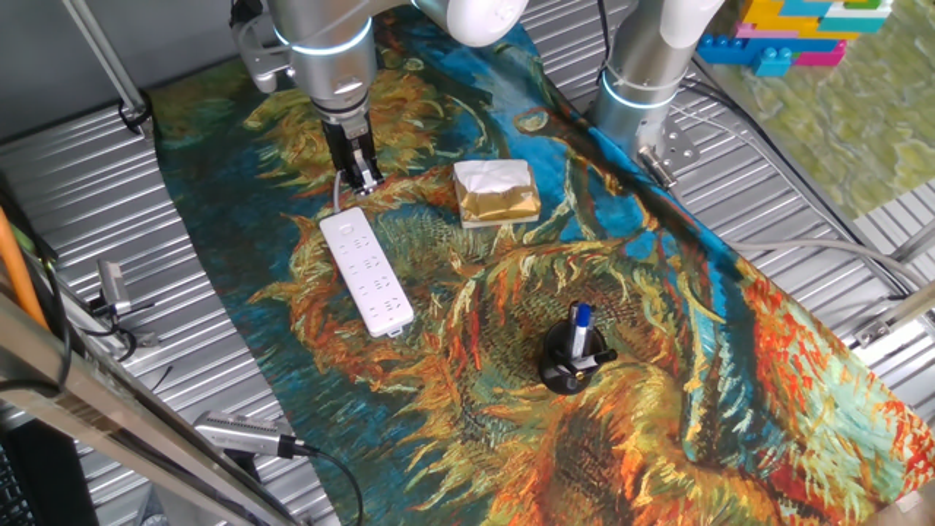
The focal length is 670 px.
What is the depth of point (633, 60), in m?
1.008
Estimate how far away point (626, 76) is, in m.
1.040
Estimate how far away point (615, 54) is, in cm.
103.6
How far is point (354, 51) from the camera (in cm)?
70.0
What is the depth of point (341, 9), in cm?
64.5
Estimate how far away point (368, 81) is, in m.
0.752
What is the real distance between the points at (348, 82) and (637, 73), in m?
0.494
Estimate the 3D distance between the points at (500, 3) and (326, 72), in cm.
20.0
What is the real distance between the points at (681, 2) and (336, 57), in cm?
46.9
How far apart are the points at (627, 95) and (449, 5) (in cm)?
52.4
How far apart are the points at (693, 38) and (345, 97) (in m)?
0.529
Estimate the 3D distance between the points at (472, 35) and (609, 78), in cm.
49.7
